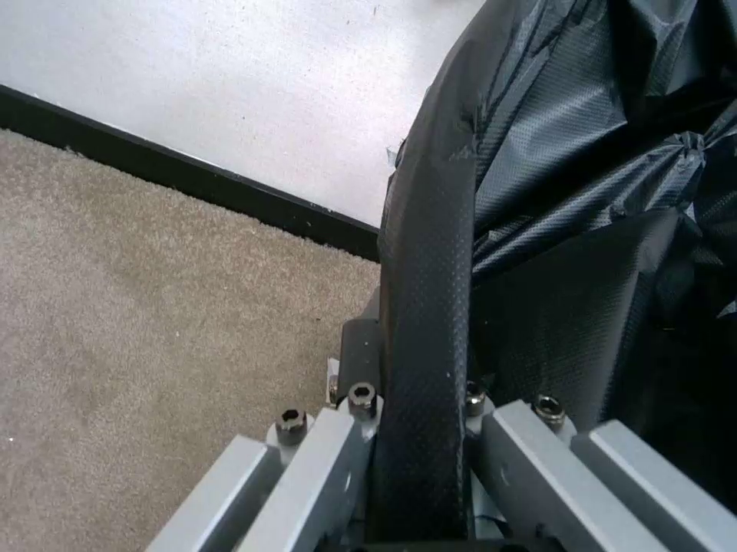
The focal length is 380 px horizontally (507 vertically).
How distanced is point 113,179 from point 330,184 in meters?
0.31

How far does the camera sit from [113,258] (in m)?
0.48

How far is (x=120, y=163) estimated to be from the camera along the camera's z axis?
1.756 feet

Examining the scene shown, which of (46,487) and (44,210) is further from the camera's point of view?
(44,210)

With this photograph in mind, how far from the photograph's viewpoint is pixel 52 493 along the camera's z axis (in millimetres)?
363

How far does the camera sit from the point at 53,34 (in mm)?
434

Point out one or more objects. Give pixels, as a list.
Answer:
- trash bag (427,323)

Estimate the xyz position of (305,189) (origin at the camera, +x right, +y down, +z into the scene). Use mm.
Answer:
(-96, -103, 569)

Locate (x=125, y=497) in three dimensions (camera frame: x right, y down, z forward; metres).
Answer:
(-0.252, 0.168, 0.382)

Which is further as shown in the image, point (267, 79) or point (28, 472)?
point (267, 79)

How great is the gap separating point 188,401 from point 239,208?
0.783ft

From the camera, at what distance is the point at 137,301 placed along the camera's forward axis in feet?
1.55

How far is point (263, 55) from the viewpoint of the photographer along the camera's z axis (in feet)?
1.47

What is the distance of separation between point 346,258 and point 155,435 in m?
0.34

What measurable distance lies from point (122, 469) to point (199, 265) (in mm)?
215

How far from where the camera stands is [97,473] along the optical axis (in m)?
0.38

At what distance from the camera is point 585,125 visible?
159 millimetres

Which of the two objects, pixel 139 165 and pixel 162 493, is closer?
pixel 162 493
